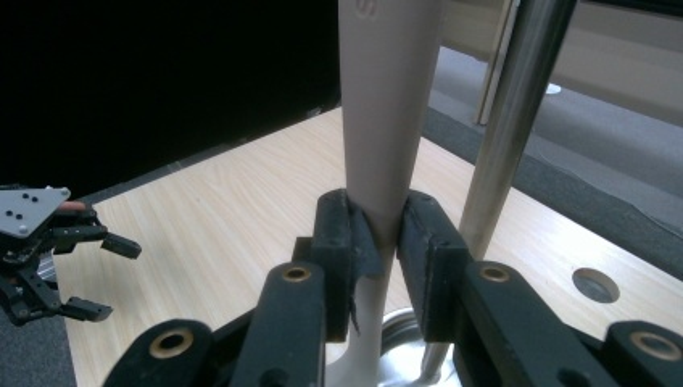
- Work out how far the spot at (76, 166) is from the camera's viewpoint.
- It's 65.1 centimetres away.
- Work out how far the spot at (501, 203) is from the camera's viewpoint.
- It's 18.2 centimetres away.
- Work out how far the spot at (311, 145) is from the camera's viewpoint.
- It's 62.7 centimetres away.
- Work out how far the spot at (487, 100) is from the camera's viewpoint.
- It's 175.1 centimetres away.
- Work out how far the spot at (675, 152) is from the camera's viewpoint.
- It's 170.3 centimetres away.
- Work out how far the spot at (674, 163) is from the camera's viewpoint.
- It's 164.4 centimetres away.
